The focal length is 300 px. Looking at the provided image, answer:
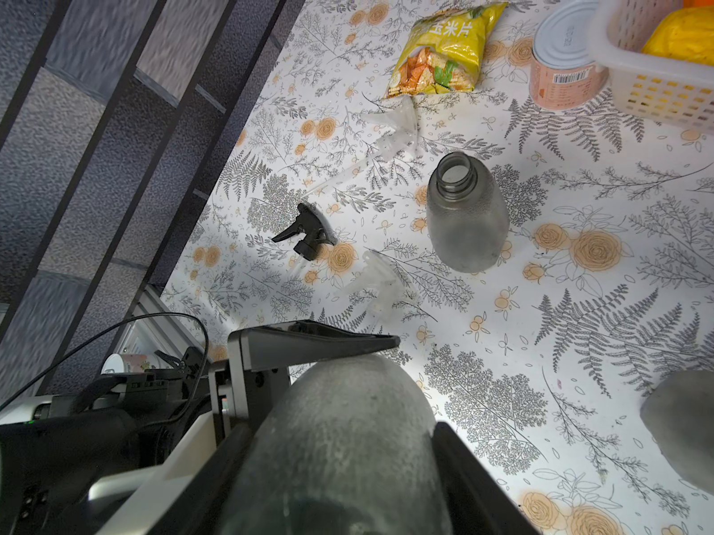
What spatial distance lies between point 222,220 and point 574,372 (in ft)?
1.876

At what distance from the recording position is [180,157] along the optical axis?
580 mm

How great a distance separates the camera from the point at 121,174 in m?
0.512

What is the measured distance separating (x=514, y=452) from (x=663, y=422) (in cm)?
11.6

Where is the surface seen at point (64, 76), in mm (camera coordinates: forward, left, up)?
(413, 428, 260)

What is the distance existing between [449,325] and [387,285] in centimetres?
8.8

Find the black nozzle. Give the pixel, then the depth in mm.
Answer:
(306, 231), 453 mm

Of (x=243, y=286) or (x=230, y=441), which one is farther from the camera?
(x=243, y=286)

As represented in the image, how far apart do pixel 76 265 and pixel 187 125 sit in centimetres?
31.7

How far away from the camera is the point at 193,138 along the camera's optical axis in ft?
1.924

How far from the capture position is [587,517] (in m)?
0.274

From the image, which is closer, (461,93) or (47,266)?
(461,93)

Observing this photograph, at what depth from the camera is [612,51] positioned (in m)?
0.254

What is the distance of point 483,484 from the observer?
71 mm

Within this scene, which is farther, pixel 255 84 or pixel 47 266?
pixel 255 84

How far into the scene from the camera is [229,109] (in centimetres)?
62.5

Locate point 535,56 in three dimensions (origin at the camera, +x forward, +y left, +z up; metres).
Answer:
(0.328, -0.186, 0.206)

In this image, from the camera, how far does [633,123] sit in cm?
33.0
